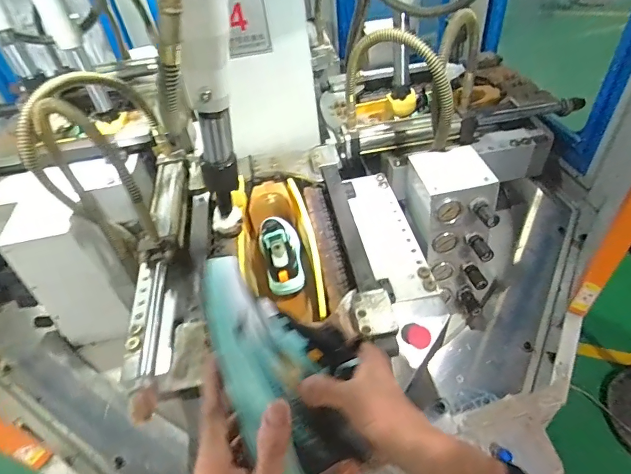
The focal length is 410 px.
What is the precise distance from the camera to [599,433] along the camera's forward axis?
55.46 inches

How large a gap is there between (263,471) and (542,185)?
1.29 m

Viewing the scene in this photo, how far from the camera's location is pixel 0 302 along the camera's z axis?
1.10m

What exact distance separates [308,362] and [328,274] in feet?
1.39

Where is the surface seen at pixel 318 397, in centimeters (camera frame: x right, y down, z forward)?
(0.3, 13.6, 34.1)

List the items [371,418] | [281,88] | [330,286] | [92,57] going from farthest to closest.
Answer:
[92,57], [281,88], [330,286], [371,418]

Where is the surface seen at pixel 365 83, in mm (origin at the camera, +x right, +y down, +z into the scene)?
(166, -507, 1351)

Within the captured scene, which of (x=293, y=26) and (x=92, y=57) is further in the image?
(x=92, y=57)

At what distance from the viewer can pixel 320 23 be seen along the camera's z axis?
49.24 inches

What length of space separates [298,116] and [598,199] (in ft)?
2.94

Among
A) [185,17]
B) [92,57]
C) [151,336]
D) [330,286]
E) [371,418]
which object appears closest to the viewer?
[371,418]

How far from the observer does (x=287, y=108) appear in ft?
3.35

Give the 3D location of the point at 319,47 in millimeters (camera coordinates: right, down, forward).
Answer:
(15, -596, 1289)

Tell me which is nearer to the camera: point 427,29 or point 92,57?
point 427,29

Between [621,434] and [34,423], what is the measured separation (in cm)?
177.1

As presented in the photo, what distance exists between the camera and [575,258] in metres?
1.11

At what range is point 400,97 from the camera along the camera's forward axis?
3.577 ft

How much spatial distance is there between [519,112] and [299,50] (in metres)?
0.63

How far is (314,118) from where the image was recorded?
1.06 m

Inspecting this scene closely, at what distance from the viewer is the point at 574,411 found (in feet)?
4.82

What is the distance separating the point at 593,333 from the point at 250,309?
224.6 centimetres

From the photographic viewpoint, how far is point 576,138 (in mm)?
1236
